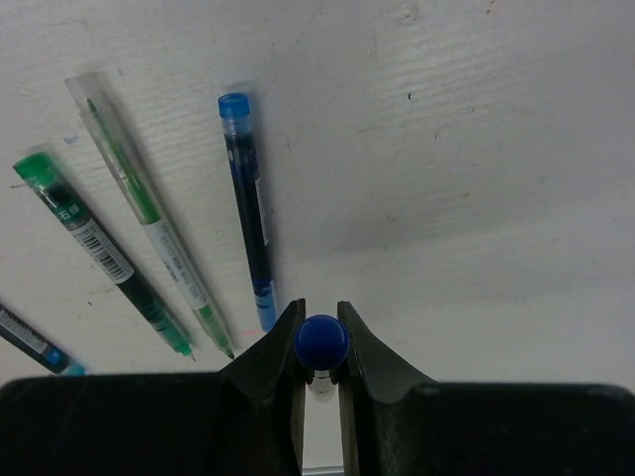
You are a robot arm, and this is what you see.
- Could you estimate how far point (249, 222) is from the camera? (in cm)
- 14.5 cm, roughly.
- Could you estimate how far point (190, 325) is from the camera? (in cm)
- 19.7 cm, roughly.
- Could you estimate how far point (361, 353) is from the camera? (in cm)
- 9.2 cm, roughly.
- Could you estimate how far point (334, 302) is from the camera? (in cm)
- 18.5 cm, roughly.
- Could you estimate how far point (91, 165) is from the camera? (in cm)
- 14.1 cm, roughly.
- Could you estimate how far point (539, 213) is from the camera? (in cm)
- 15.1 cm, roughly.
